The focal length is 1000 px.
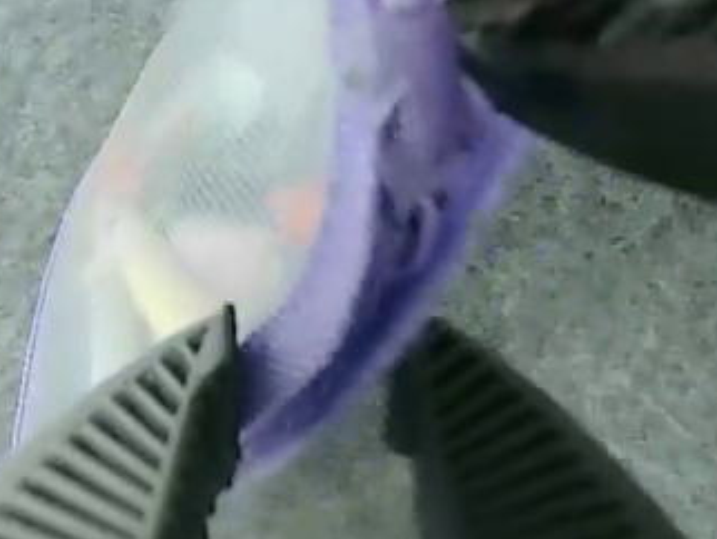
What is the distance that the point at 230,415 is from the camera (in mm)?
120

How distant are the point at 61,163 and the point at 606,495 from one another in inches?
10.83

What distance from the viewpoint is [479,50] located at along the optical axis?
7.6 centimetres

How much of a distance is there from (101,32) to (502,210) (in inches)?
6.80

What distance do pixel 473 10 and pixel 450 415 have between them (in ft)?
0.15

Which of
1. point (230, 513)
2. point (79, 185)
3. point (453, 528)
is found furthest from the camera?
point (79, 185)

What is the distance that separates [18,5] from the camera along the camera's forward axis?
1.257ft

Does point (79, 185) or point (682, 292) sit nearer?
point (682, 292)

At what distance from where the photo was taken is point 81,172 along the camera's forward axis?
0.33m

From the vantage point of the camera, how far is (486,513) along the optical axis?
0.308 ft

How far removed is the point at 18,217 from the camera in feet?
1.08

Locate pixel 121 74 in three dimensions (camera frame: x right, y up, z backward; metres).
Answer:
(-0.084, 0.069, -0.350)

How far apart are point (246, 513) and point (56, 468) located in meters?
0.17

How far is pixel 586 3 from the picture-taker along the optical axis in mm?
70

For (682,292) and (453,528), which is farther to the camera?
(682,292)

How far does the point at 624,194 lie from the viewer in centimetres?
27.9

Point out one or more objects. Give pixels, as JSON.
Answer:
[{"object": "purple hem", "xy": [381, 243]}]

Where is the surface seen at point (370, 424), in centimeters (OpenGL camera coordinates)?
(0.3, -4.0, -26.4)
